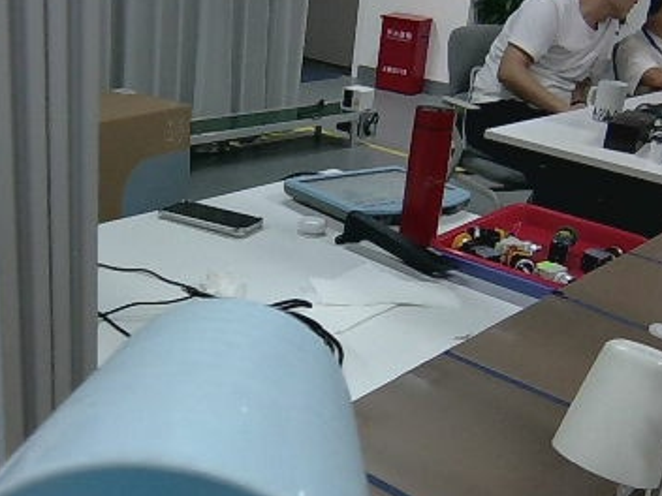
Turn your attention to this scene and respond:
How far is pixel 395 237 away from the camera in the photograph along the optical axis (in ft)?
4.424

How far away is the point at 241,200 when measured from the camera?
61.32 inches

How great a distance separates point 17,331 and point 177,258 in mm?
821

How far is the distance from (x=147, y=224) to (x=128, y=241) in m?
0.083

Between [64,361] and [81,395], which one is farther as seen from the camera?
[64,361]

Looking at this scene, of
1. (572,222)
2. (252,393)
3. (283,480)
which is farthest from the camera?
(572,222)

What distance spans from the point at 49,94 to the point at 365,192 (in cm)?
114.9

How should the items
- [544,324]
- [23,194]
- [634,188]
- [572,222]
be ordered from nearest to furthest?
[23,194], [544,324], [572,222], [634,188]

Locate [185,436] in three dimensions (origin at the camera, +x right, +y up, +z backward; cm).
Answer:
(-2.3, -3.0, -13.5)

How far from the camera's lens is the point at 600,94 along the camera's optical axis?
8.084 feet

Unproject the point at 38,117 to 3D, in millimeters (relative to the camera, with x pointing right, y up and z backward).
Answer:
(-144, 64, -427)

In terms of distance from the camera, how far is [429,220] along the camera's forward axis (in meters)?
1.391

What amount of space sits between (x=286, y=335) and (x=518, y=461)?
23.26 inches

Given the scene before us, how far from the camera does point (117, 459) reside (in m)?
0.130

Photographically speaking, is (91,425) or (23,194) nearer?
(91,425)

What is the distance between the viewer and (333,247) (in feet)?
4.554

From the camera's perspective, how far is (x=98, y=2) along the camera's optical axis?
430mm

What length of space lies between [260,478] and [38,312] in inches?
14.38

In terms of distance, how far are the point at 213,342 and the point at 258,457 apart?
0.047 m

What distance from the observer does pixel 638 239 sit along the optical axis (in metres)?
1.397

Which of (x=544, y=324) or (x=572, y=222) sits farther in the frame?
(x=572, y=222)

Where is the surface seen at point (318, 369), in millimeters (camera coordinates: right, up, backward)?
(-3, -26, -185)

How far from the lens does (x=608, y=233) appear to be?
1445 millimetres
